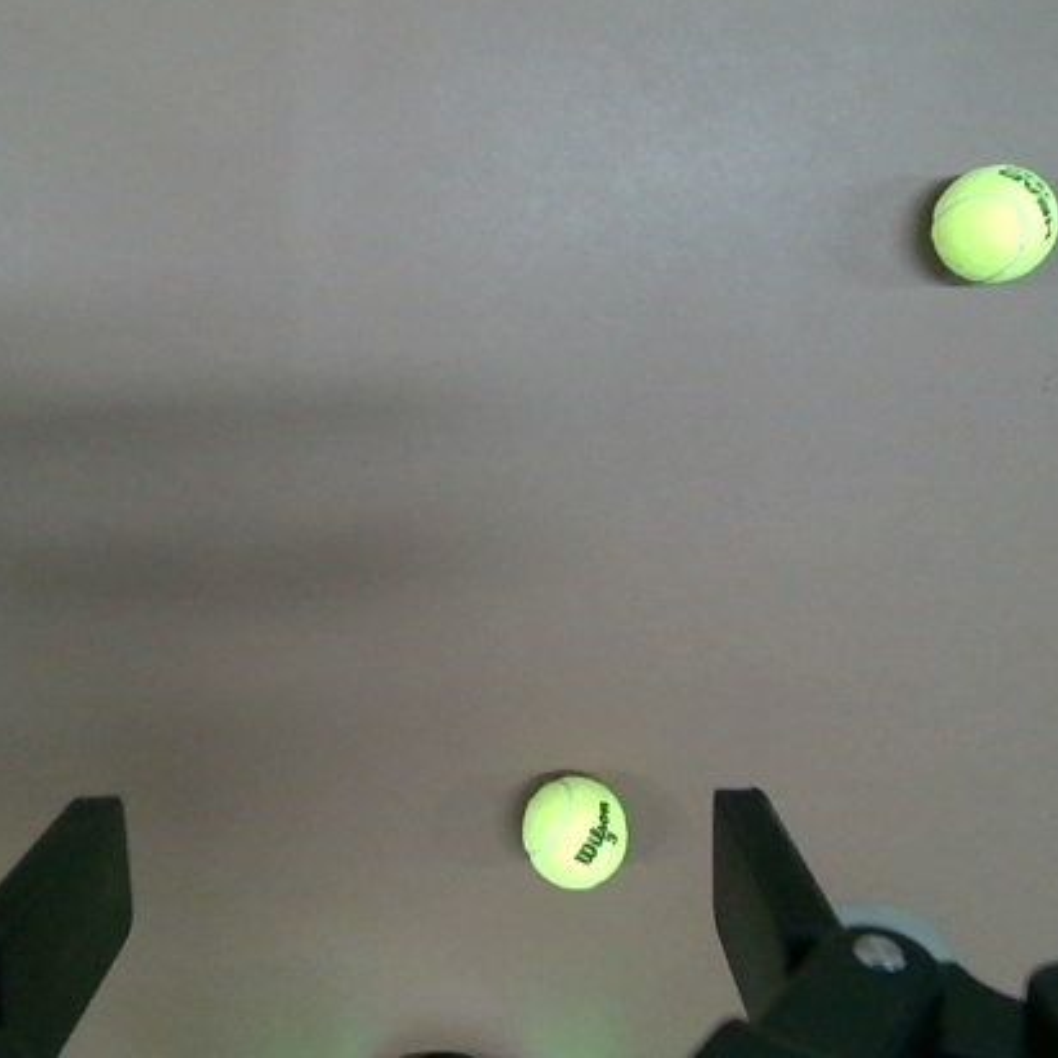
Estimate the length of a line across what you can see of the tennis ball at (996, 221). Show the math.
True span: about 6.4 cm
Opposite edges: (996, 166), (996, 281)
Apparent span = 281 - 166 = 115 px
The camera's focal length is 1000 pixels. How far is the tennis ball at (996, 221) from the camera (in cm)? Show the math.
Depth = focal length * true span / apparent span = 1000 * 6.4 / 115 = 55.7 cm
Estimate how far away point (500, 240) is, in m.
0.605
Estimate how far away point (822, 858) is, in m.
0.681
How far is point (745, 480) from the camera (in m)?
0.631
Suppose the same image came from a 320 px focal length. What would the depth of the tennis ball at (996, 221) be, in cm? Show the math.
Depth = focal length * true span / apparent span = 320 * 6.4 / 115 = 17.8 cm
